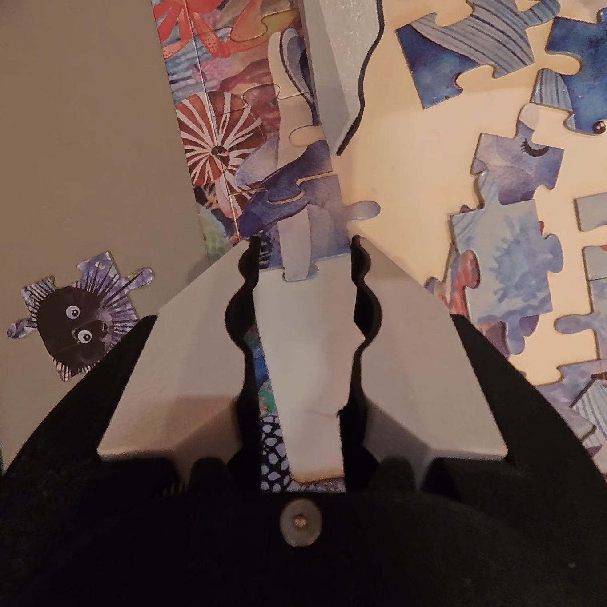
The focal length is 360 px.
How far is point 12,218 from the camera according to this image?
0.540ft

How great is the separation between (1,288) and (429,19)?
22.6 centimetres

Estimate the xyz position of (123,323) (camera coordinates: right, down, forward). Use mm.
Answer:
(-84, 9, 169)

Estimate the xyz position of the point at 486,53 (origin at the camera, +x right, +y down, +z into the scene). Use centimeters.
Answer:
(7.5, -10.3, 13.8)

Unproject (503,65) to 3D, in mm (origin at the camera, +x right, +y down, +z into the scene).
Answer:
(82, -98, 139)

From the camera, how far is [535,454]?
6.5 cm

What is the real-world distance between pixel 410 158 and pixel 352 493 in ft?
0.44

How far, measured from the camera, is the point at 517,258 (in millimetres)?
150

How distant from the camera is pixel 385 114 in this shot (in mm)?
145

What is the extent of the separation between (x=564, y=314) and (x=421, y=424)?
125 millimetres

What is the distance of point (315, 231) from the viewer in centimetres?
15.5

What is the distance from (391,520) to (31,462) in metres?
0.06

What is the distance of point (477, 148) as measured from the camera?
0.14 metres

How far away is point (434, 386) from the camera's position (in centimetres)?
7.6

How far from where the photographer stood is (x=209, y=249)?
160 mm

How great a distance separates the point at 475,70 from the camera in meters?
0.14

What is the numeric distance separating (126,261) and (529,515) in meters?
0.17
